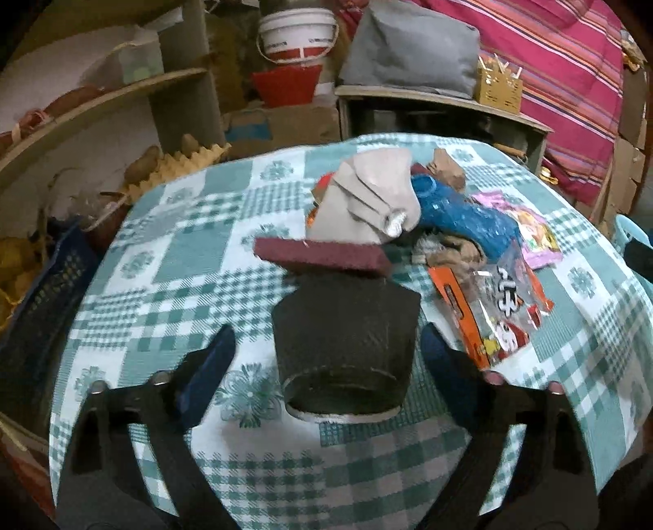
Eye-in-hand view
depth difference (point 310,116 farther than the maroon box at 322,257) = 46.0 centimeters
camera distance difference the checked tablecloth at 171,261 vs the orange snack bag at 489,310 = 10.3 centimeters
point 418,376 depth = 13.5 centimeters
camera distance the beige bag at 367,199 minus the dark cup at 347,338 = 6.3 centimeters
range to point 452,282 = 14.0 centimeters
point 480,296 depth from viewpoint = 13.1 centimeters
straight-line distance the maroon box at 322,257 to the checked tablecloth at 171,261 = 18.1 centimeters
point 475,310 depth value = 12.8 centimeters
